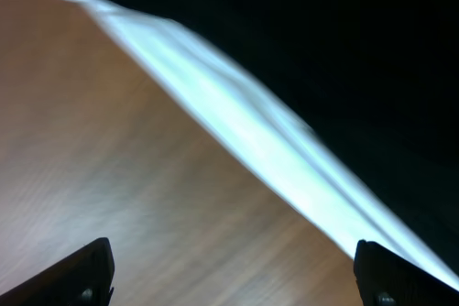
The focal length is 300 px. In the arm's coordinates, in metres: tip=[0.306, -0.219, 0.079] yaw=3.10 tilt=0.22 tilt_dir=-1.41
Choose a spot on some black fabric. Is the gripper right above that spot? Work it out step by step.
Black fabric: pixel (394, 59)
Spot straight below the gripper: (247, 171)
Gap right in the image: about 0.075 m
Gap up in the image: about 0.066 m
Image right, in the arm's axes = (cos(yaw), sin(yaw)) = (cos(3.10), sin(3.10)) = (-0.999, 0.042)
Image up, in the arm's axes = (-sin(yaw), cos(yaw)) = (-0.042, -0.999)
Move = gap right * image right + gap up * image up = 0.075 * (-0.999, 0.042) + 0.066 * (-0.042, -0.999) = (-0.078, -0.063) m
Goal = tip + move = (0.306, -0.219) + (-0.078, -0.063) = (0.228, -0.282) m
Distance to move = sqrt((-0.078)^2 + (-0.063)^2) = 0.100 m
Lined up (within 0.02 m)? 0.100 >= 0.02, so no
